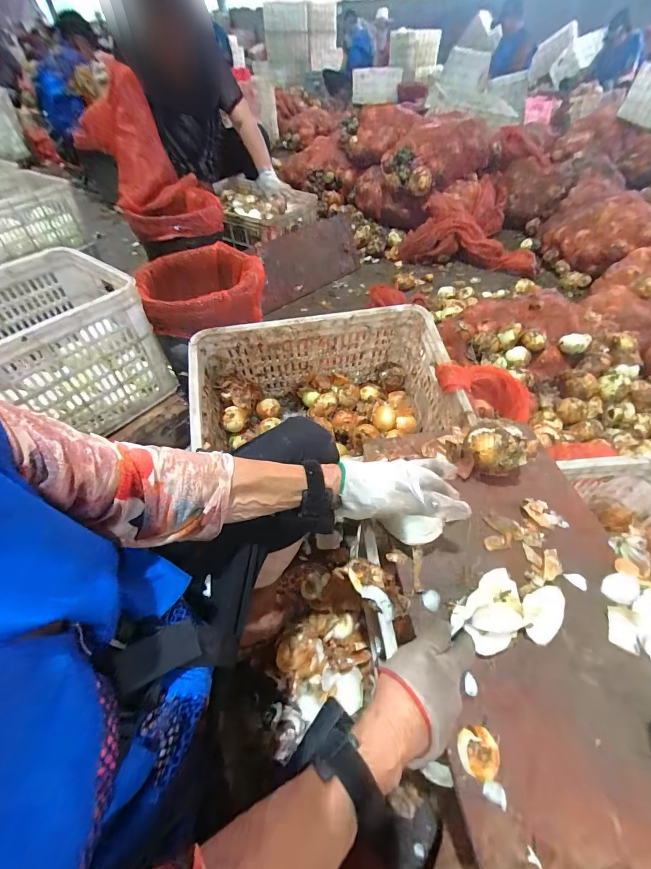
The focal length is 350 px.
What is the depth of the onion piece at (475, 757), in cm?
34.1
